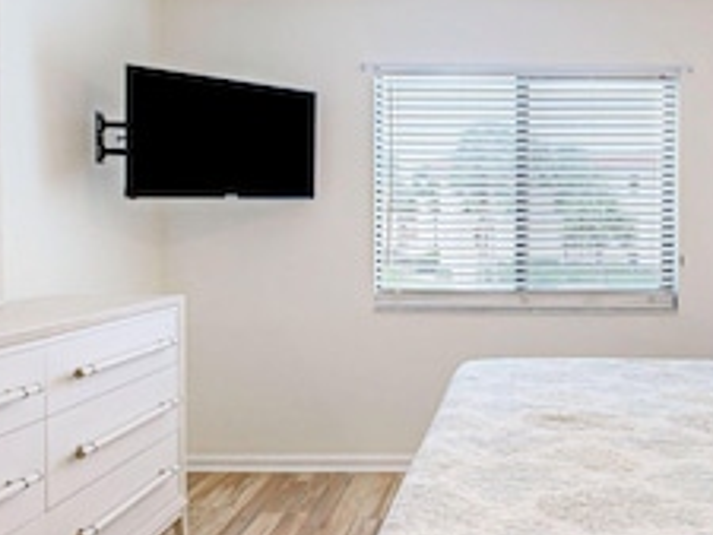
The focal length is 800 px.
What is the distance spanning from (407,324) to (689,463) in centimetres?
234

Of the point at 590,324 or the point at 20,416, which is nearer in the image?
the point at 20,416

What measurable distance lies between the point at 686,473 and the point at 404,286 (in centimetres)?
243

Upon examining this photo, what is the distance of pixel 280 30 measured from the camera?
3.89 metres

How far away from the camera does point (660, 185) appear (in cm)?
364

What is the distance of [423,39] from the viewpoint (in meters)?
3.77

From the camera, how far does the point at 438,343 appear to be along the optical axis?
3838 mm

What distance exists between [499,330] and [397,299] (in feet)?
1.66

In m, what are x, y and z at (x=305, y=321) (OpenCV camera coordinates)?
(-0.19, 0.25, 3.95)

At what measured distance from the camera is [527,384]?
2.33m

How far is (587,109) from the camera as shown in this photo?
368 cm

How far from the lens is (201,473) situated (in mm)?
4023

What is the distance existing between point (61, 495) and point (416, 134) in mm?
2186

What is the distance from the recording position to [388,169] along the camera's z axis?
3.86m

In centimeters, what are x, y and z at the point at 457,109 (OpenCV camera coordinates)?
(52, -76, 379)

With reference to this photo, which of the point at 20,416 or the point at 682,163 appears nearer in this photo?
the point at 20,416

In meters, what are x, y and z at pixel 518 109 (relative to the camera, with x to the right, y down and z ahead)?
(0.80, -0.76, 3.74)

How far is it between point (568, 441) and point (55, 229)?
2.25 m

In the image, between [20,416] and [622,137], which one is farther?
[622,137]

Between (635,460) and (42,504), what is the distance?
1.57m

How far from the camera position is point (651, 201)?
12.0 ft
